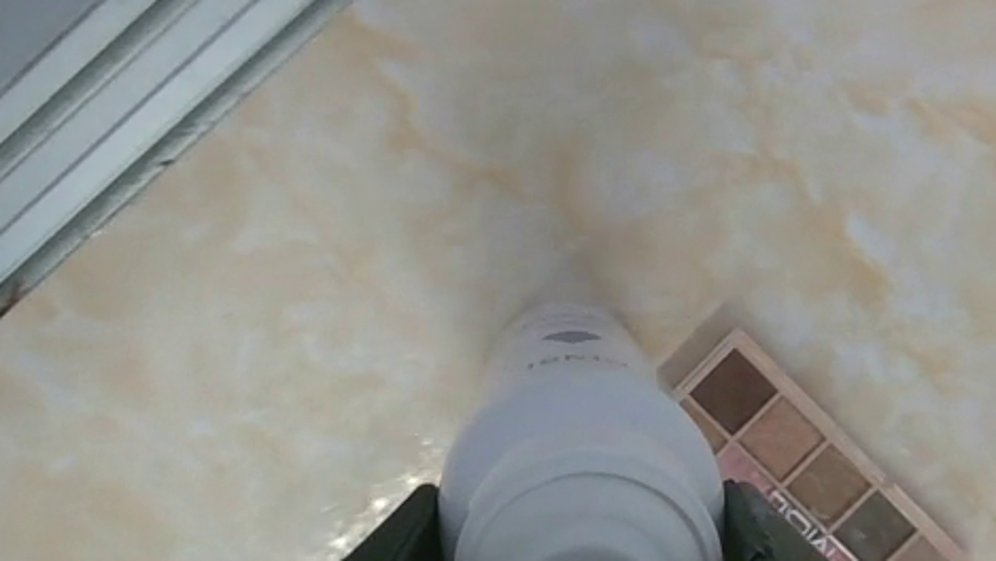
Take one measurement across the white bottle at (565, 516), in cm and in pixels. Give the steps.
Actual size ≈ 3.7 cm
Edge pixels: (442, 516), (718, 516)
Size in the image = 718 - 442 = 276 px
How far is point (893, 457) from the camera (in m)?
0.260
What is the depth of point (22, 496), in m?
0.252
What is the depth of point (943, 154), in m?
0.246
